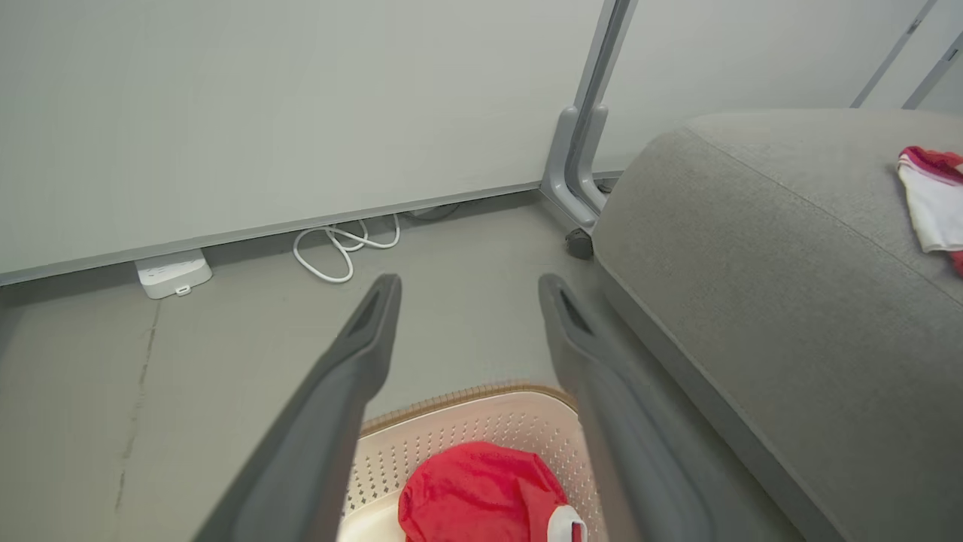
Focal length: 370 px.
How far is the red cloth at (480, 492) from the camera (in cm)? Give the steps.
Real size ≈ 16.3 cm
Opposite edges: (402, 492), (563, 492)
Apparent size = 563 - 402 = 161 px
Distance = focal length · real size / apparent size = 370 · 16.3 / 161 = 37.5 cm
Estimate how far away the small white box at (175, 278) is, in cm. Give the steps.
Real size ≈ 6.8 cm
Opposite edges: (170, 254), (179, 295)
Apparent size = √((179 - 170)² + (295 - 254)²) = 42 px
Distance = focal length · real size / apparent size = 370 · 6.8 / 42 = 59.9 cm
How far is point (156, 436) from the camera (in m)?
0.419
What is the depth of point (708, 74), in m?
0.795
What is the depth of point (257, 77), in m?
0.454
